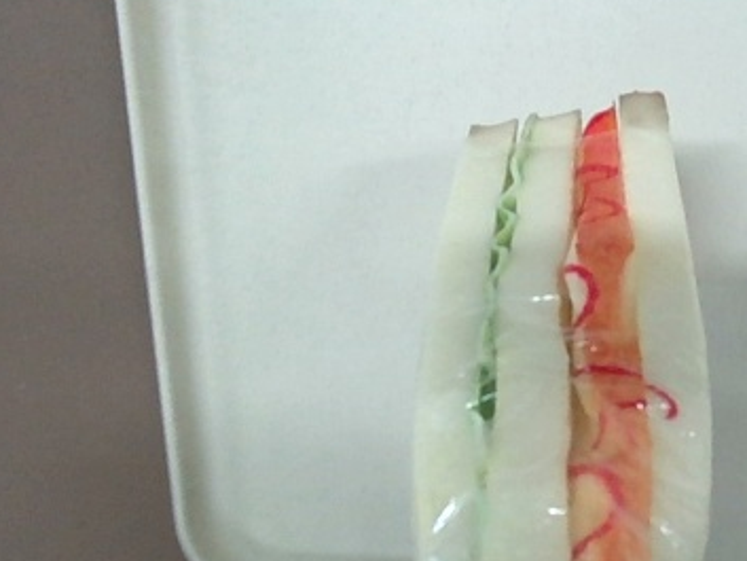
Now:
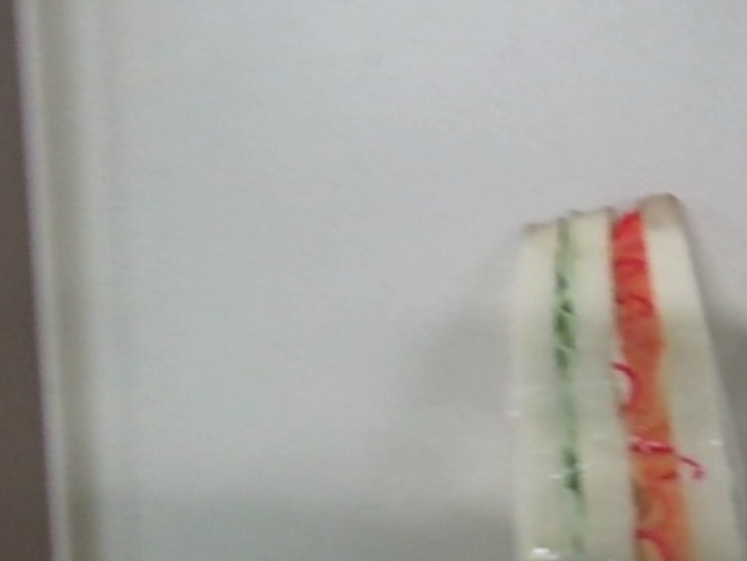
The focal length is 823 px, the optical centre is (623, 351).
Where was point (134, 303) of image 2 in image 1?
[223, 189]
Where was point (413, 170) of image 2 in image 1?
[491, 43]
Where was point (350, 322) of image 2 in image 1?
[433, 200]
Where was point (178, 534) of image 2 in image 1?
[276, 415]
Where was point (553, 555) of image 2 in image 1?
moved
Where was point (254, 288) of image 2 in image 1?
[339, 170]
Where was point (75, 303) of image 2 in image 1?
[167, 191]
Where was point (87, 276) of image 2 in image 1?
[178, 163]
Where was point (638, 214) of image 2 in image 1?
moved
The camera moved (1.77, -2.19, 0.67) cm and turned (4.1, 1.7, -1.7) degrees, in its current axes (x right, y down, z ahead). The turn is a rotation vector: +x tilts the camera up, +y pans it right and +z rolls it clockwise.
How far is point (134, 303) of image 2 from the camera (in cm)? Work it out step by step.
In image 1: (223, 189)
Lens distortion: small
Corrected for the turn = (223, 189) rotated by (-4.1, -1.7, 1.7) degrees = (202, 235)
Parallax in x = 202 - 134 = 68 px
Pixels from centre = 202 - 623 = -421 px
Depth = (focal length * move right - pixels from centre * move ahead) / parallax = (823 * 1.77 - (-421) * 0.67) / 68 = (1456.71 - (-282.07)) / 68 = 1738.78 / 68 = 25.6 cm
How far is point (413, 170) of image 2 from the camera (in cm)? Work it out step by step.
In image 1: (491, 43)
Lens distortion: small
Corrected for the turn = (491, 43) rotated by (-4.1, -1.7, 1.7) degrees = (477, 103)
Parallax in y = 103 - 170 = -67 px
Pixels from centre = 103 - 351 = -248 px
Depth = (focal length * move down - pixels from centre * move ahead) / parallax = (823 * (-2.19) - (-248) * 0.67) / (-67) = (-1802.37 - (-166.16)) / (-67) = -1636.21 / (-67) = 24.4 cm
